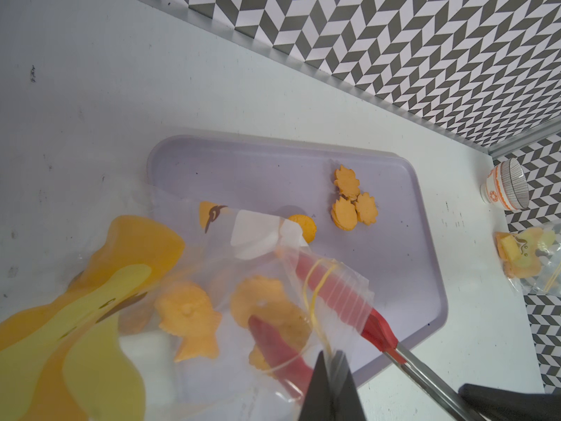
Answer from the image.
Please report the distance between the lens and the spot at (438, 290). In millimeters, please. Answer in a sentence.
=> The spot at (438, 290) has a depth from the camera of 379 millimeters.
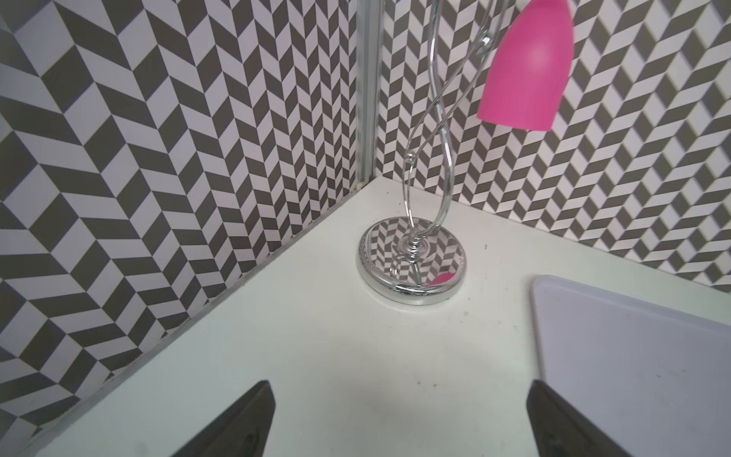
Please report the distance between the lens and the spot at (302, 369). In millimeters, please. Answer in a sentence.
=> The spot at (302, 369) has a depth from the camera of 237 millimeters.
